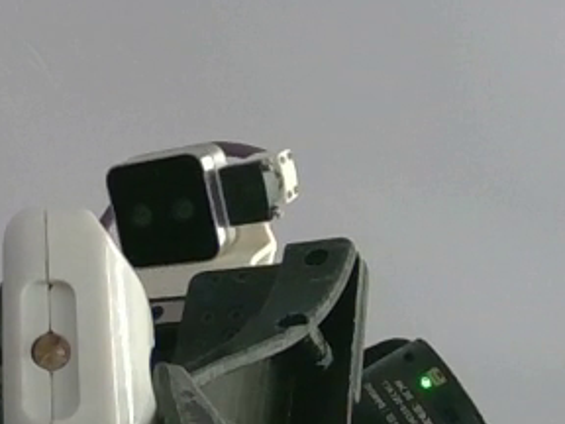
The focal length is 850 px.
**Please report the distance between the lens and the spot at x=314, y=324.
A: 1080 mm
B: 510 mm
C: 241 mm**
C: 241 mm

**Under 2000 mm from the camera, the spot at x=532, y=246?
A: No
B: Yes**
B: Yes

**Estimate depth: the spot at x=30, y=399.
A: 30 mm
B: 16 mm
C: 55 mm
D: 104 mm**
D: 104 mm

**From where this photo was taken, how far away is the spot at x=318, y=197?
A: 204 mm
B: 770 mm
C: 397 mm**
B: 770 mm

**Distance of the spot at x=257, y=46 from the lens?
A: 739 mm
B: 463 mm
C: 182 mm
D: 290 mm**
A: 739 mm

